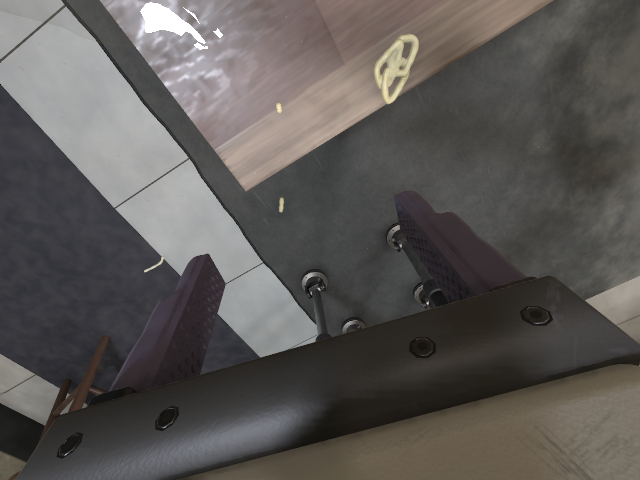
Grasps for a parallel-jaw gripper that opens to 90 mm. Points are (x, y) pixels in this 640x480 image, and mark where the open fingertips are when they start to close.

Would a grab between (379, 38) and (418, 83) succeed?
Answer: Yes

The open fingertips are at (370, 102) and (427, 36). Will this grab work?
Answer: Yes

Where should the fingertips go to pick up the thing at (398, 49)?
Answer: [[373, 44], [415, 87]]

